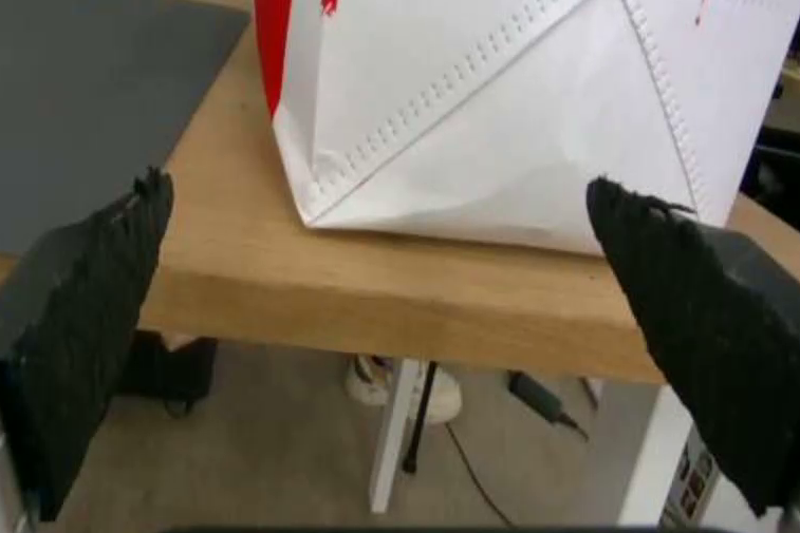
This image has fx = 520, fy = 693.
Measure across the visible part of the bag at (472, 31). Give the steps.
Physical size ≈ 22.2 cm
Edge pixels: (257, 31), (792, 31)
Size in pixels = 792 − 257 = 535 px
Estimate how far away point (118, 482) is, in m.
0.992
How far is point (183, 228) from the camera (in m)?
0.195
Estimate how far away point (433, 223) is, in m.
0.206
